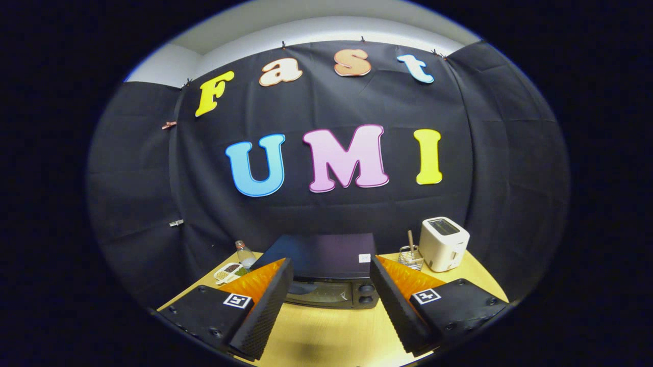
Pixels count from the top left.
Query: What's the z-distance of the spot at (409, 144) from the camera?
A: 1.478m
B: 5.729m
C: 0.751m
D: 2.910m
Result: C
Query: Looking at this photo, what's the depth of the spot at (224, 251)?
A: 0.157m
B: 0.496m
C: 0.279m
D: 0.884m
Result: D
Query: Let me know how far beyond the spot at (375, 98) the spot at (243, 230) sits along the viewing direction.
A: 0.158m
B: 0.081m
C: 0.041m
D: 0.021m
Result: A
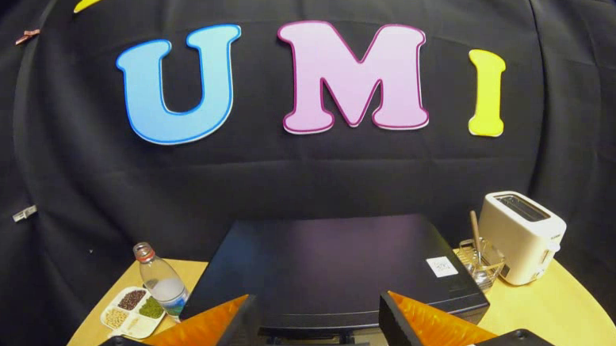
Query: What's the z-distance of the spot at (365, 209) from the camera?
A: 0.420m
B: 0.668m
Result: B
Query: Looking at this photo, what's the depth of the spot at (151, 209)?
A: 0.617m
B: 1.180m
Result: A
Query: Let me know how far beyond the black toaster oven at pixel (330, 267) the white pop-up toaster at pixel (523, 235) sits along the viewing direction.
A: 0.195m
B: 0.117m
C: 0.070m
Result: C
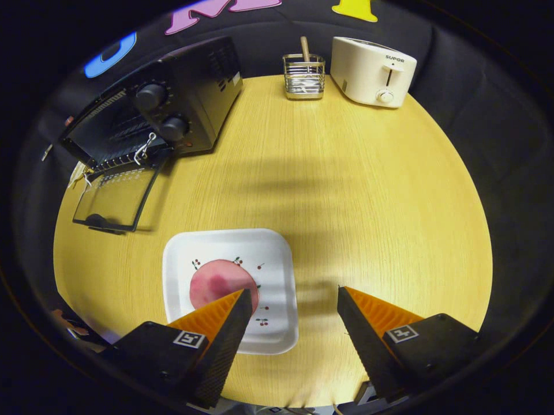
Query: What's the z-distance of the spot at (208, 167) from the camera?
A: 1.080m
B: 0.534m
C: 0.264m
D: 2.184m
Result: C
Query: Looking at this photo, what's the depth of the spot at (345, 138)?
A: 0.562m
B: 0.261m
Result: B
Query: Let me know how far beyond the table at pixel (358, 191) the spot at (250, 132) sits along the viewing direction.
A: 0.256m
B: 0.157m
C: 0.059m
D: 0.097m
Result: C
